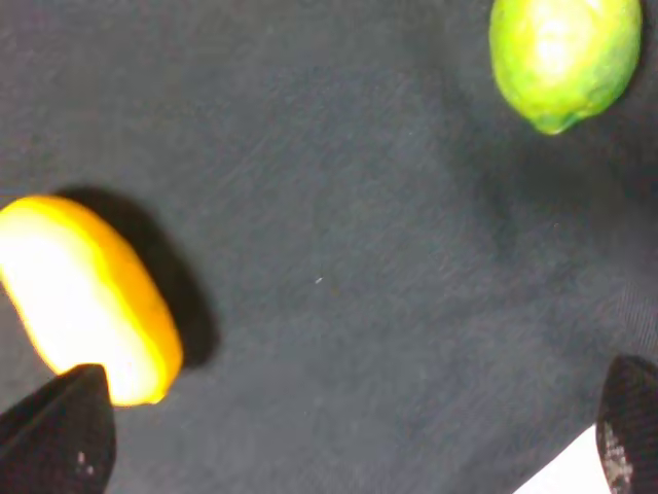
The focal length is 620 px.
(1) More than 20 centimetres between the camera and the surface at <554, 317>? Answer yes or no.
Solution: Yes
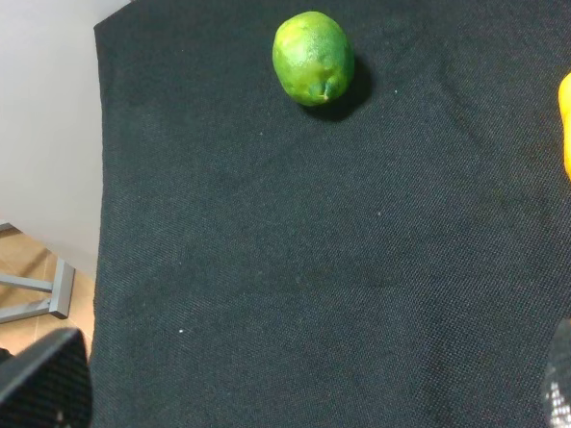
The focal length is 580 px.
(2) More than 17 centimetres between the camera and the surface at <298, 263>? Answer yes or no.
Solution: Yes
